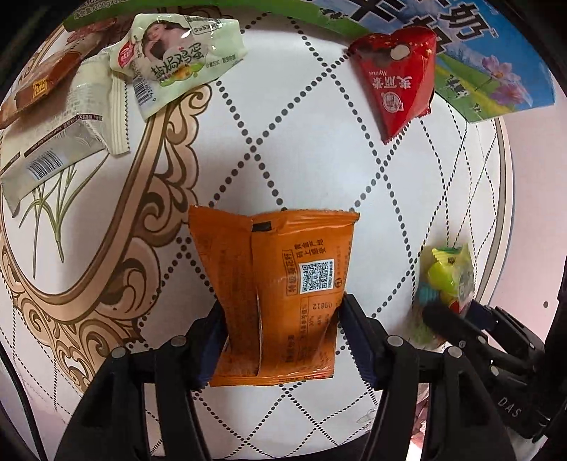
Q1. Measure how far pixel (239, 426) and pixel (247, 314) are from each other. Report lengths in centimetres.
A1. 12.9 centimetres

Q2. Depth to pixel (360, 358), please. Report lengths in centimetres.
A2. 7.1 centimetres

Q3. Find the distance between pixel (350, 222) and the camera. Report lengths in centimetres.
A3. 8.8 centimetres

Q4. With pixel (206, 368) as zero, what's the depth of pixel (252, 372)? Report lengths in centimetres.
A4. 2.8 centimetres

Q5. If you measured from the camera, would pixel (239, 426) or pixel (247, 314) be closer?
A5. pixel (247, 314)

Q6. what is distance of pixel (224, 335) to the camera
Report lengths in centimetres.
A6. 8.6 centimetres

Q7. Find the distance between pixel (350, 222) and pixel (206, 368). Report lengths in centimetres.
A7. 7.9 centimetres

